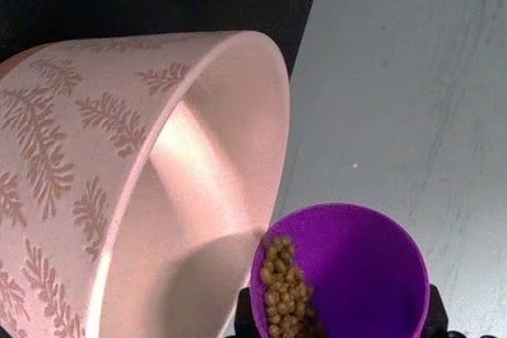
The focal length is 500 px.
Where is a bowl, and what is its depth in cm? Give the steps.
Position in the image: (26, 160)
Edge pixels: (8, 333), (229, 32)
Apparent size = √((229 - 8)² + (333 - 32)²) = 373 px
True size ≈ 10.7 cm
Distance = focal length × true size / apparent size = 500 × 10.7 / 373 = 14.3 cm
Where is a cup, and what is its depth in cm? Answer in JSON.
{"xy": [362, 287], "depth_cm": 16.8}
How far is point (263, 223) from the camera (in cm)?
24.0
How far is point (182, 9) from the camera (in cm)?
26.3
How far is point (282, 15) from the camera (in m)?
0.403
